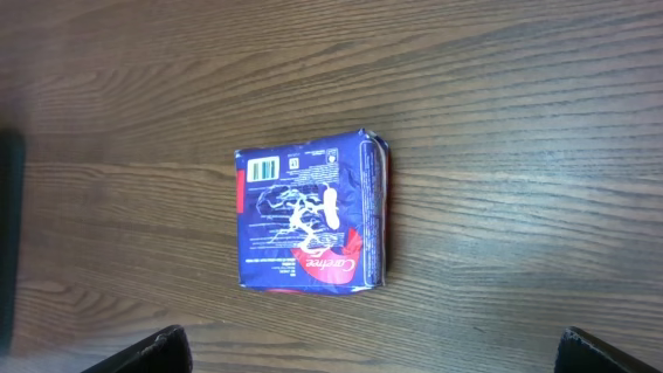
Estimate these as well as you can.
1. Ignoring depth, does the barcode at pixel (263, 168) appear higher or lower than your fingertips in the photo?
higher
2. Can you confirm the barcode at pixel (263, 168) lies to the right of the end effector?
no
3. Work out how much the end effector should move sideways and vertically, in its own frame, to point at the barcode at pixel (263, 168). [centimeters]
9.0 centimeters to the left, then 2.9 centimeters down
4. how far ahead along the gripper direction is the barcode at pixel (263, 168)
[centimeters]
~22.7 centimeters
